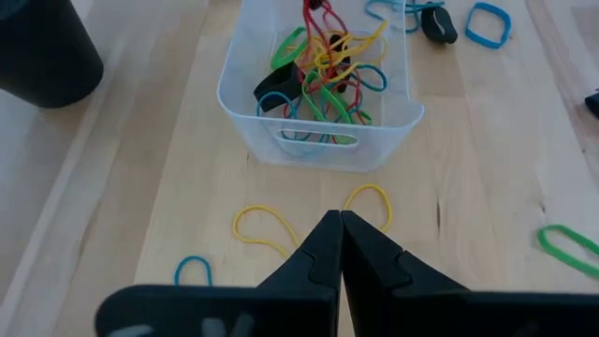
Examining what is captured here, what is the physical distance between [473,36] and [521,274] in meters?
0.252

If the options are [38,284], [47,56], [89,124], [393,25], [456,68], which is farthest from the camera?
[393,25]

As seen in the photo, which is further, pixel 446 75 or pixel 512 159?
pixel 446 75

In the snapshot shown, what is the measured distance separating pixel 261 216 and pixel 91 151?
17.6cm

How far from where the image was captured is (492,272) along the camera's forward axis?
23.1 cm

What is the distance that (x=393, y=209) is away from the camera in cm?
25.3

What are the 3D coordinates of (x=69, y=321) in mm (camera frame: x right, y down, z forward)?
(-171, 110, 221)

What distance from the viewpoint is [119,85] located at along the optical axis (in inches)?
12.38

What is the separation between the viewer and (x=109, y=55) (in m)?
0.333

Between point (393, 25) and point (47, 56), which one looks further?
point (393, 25)

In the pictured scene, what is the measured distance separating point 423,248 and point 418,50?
21.6 centimetres

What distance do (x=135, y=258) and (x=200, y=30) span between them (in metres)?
0.257

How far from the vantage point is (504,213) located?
25.0cm

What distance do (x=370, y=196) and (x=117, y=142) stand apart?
23.9 cm

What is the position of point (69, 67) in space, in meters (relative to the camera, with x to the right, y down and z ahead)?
(-0.216, -0.097, 0.278)

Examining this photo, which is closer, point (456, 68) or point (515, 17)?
point (456, 68)

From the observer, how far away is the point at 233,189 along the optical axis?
0.263 metres

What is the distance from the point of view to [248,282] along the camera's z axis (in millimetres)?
231

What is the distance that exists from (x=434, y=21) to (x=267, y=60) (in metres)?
0.187

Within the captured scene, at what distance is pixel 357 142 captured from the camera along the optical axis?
218mm

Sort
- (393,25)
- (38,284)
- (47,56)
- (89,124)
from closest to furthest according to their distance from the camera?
(38,284), (47,56), (89,124), (393,25)

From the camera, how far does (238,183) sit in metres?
0.265

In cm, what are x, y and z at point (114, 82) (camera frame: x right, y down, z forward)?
(-19.7, -9.4, 31.6)
